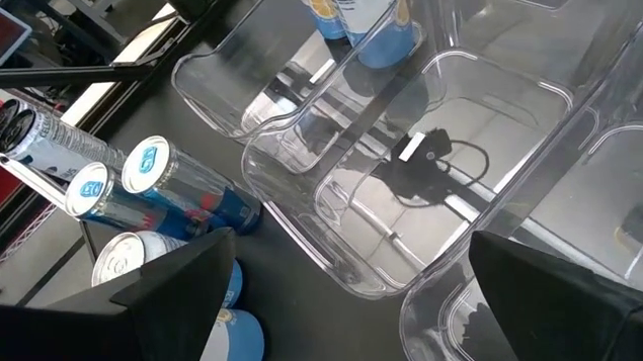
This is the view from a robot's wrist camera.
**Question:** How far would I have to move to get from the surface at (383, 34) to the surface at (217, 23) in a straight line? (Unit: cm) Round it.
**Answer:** Estimated: 37 centimeters.

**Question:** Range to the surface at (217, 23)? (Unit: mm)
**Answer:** The surface at (217, 23) sits about 579 millimeters away.

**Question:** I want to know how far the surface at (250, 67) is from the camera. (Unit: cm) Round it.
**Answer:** Estimated at 45 centimeters.

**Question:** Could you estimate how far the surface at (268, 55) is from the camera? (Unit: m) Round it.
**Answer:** 0.46 meters, roughly.

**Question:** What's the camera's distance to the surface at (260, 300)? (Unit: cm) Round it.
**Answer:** Close to 33 centimeters.

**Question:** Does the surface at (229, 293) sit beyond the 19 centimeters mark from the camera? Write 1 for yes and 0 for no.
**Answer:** 1

